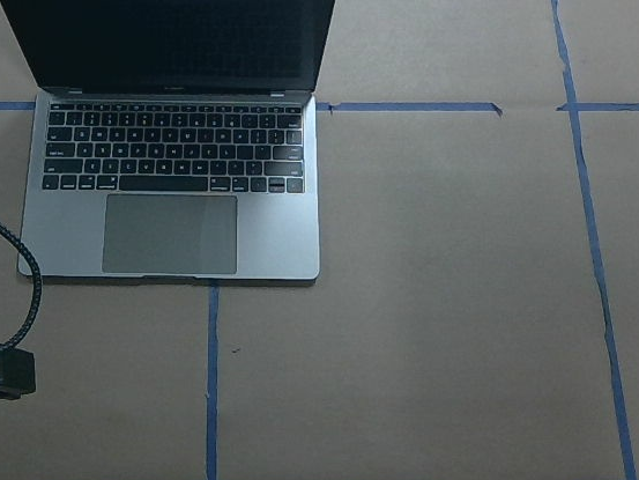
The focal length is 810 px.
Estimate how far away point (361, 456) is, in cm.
76.7
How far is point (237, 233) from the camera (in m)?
0.84
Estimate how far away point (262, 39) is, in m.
0.92
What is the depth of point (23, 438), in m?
0.77
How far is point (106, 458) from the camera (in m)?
0.77
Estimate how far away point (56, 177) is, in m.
0.86
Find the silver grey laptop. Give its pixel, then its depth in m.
(175, 130), 0.877 m
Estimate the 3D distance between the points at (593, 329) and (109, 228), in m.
0.50
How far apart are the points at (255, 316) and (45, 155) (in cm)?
28.2
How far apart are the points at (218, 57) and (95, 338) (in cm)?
33.7
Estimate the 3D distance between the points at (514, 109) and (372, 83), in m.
0.16
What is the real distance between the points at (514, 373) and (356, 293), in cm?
17.1
